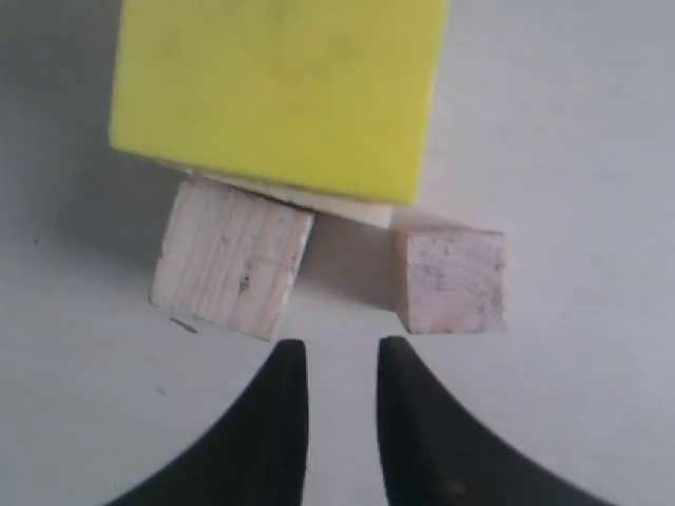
(1) Ranking the spot at (254, 411) and the spot at (81, 248) by distance from the camera, which comes out farther?
[a] the spot at (254, 411)
[b] the spot at (81, 248)
Solution: [b]
(2) Is the spot at (471, 133) at less than 50 cm from the camera?
[a] No
[b] Yes
Solution: [b]
(3) Report the point-to-point distance between the spot at (415, 478) and the spot at (146, 139).
[a] 14.2 cm
[b] 7.6 cm
Solution: [b]
(4) Figure out whether the spot at (415, 478) or the spot at (310, 249) is nearer the camera.
[a] the spot at (310, 249)
[b] the spot at (415, 478)
Solution: [b]
